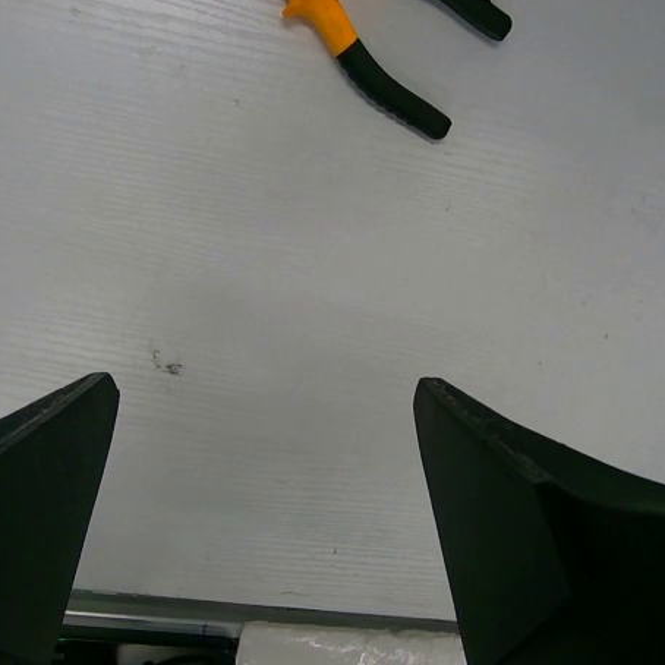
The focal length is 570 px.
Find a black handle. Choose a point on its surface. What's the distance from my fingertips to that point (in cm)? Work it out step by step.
Where the fingertips would meet: at (264, 388), depth ≈ 14.9 cm
Black handle: at (358, 63), depth ≈ 24.5 cm
Ahead = object depth - fingertip depth = 24.5 - 14.9 = 9.6 cm
Right of the fingertips ≈ 3.7 cm
Down from the fingertips ≈ -12.8 cm
Straight-line distance = sqrt(ahead^2 + right^2 + down^2) = sqrt(9.6^2 + 3.7^2 + (-12.8)^2) = 16.4 cm
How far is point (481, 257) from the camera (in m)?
0.288
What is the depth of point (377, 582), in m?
0.336
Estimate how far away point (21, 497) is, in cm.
9.8
